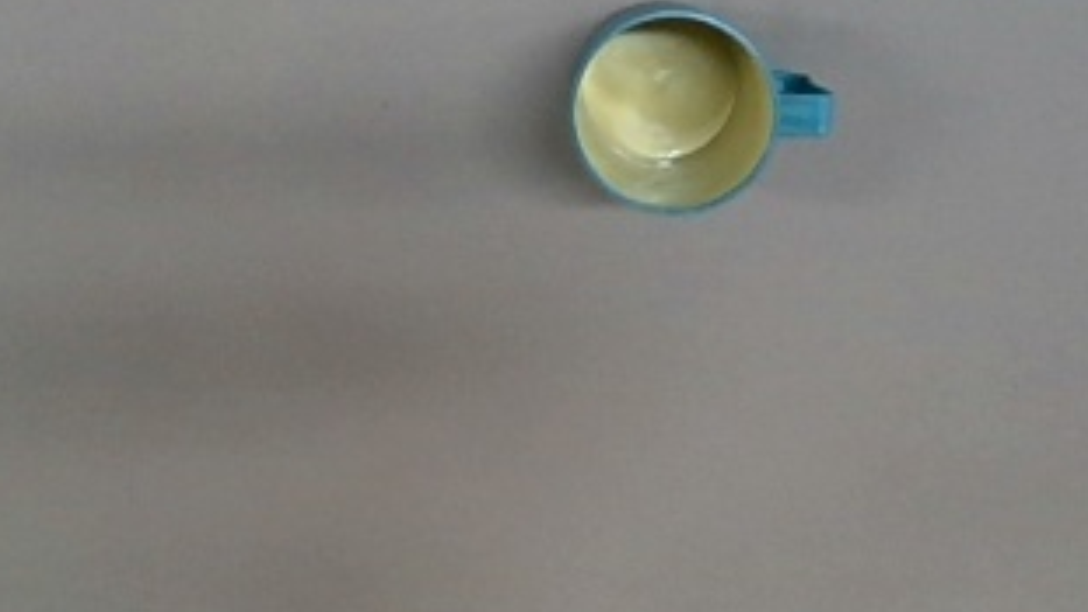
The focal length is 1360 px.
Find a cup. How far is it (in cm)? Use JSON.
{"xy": [680, 113], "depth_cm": 63.0}
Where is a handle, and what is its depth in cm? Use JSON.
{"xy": [806, 106], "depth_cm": 59.9}
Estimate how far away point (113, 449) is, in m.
0.678
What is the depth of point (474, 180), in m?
0.642
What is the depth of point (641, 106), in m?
0.630
